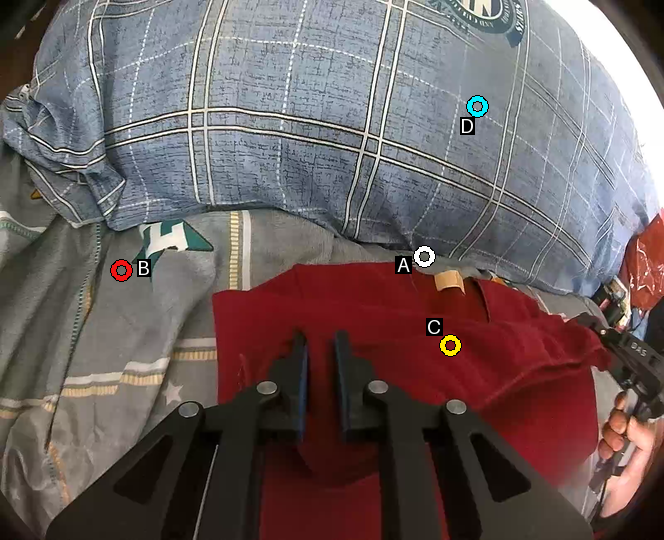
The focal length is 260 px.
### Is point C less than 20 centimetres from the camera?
Yes.

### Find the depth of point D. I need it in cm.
17.5 centimetres.

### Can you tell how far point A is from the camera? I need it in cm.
28.0 centimetres.

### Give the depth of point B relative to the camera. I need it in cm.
18.9 centimetres.

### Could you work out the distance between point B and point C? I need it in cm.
27.2 centimetres.

